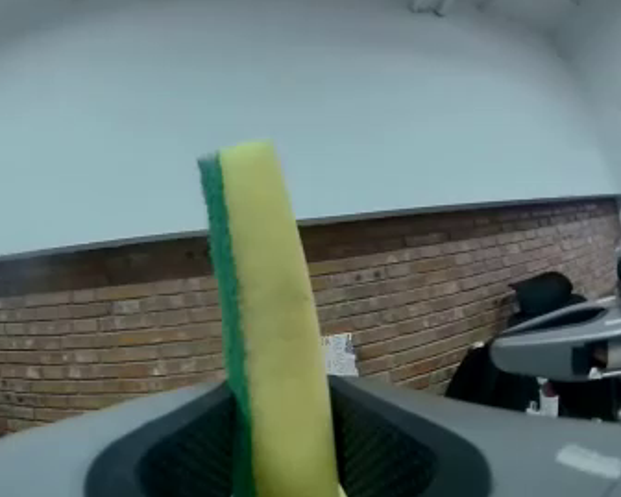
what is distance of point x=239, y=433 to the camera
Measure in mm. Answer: 82 mm.
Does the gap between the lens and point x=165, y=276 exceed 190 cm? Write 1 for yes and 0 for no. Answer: 0
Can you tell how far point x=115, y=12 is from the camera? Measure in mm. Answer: 999 mm.
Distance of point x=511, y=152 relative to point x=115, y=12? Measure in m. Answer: 2.253 m.
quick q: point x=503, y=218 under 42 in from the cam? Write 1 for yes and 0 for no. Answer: 0
